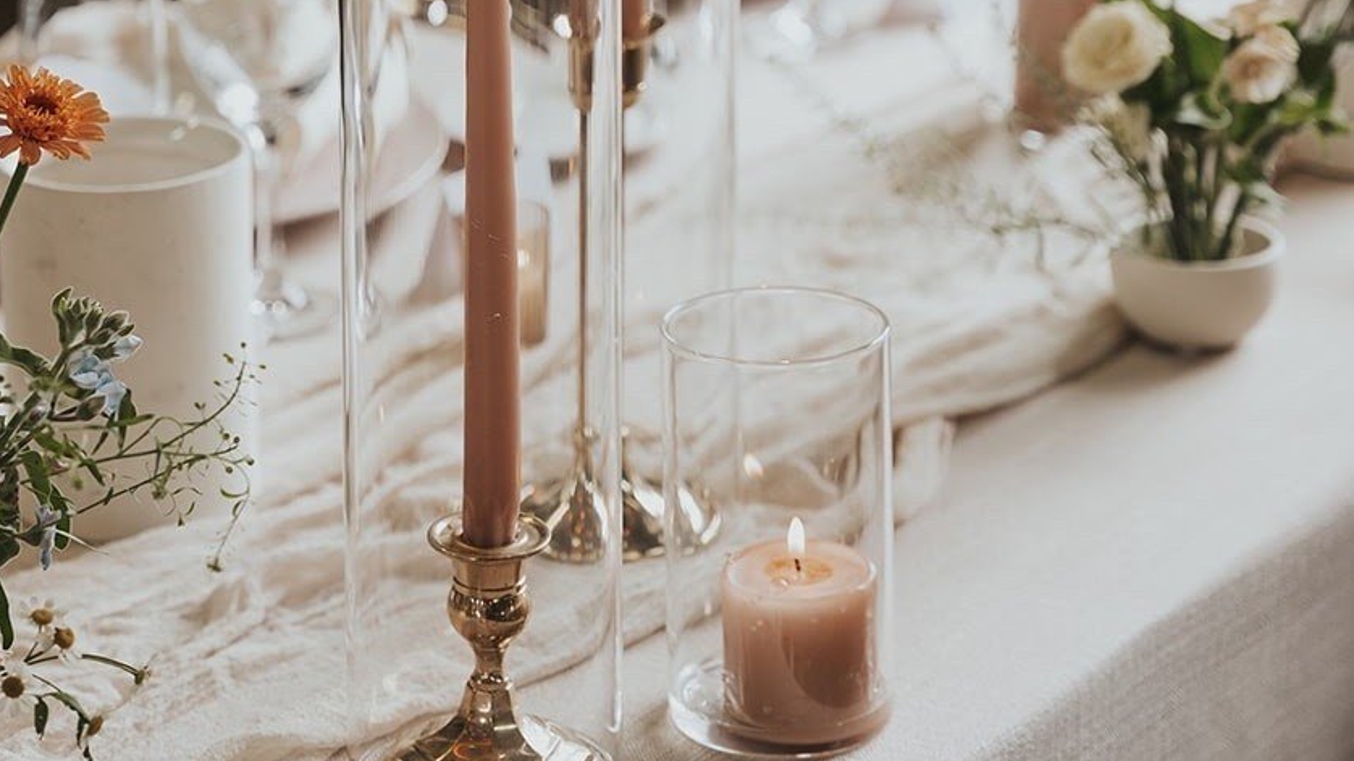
- camera to the clear glass votive holder located at (x=779, y=519) distance pls
- Looks like 4.9ft.
- camera to the long taper candle located at (x=490, y=165) distance pls
- Its depth is about 4.4ft.
- need distance the wine glass located at (x=264, y=39) to the long taper candle located at (x=490, y=165)
- Around 1.6ft.
- I need the depth offset of the surface at (x=286, y=123) relative to the surface at (x=752, y=540), please.
- The surface at (x=286, y=123) sits 1.2ft further back.
- What's the camera depth reading for the wine glass located at (x=264, y=39)?
- Roughly 6.0ft.
- depth from camera for the surface at (x=1353, y=477)
- Its depth is about 5.4ft.
